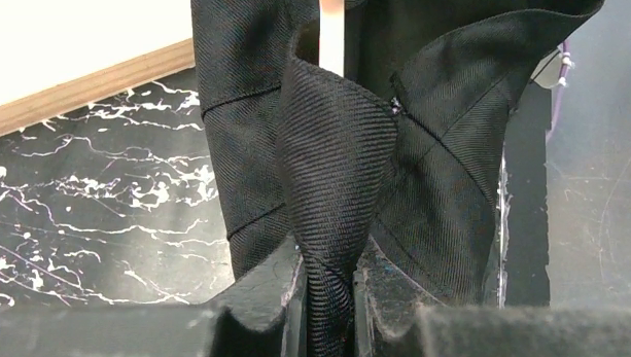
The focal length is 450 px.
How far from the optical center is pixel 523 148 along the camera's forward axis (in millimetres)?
545

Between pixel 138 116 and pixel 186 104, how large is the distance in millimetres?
60

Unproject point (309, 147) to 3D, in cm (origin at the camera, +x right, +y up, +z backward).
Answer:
(-0.1, 0.7, -10.7)

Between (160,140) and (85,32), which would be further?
(85,32)

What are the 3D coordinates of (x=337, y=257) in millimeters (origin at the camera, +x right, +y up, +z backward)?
(5, -18, -101)

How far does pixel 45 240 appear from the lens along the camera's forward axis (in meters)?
0.496

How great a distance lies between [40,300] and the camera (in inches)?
18.56

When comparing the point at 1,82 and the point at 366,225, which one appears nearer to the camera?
the point at 366,225

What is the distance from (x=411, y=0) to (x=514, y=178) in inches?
14.81

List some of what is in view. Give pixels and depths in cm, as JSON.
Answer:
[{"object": "skirt", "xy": [343, 141], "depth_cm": 10.1}]

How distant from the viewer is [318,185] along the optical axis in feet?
0.340

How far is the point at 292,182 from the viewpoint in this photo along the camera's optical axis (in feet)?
0.360

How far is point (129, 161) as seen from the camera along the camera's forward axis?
53.4 cm

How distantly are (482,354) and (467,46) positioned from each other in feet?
0.650

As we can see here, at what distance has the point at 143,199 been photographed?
0.516 meters

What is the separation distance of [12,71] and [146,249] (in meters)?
0.300

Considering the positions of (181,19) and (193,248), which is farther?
(181,19)

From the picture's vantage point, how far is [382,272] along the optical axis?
0.321 feet
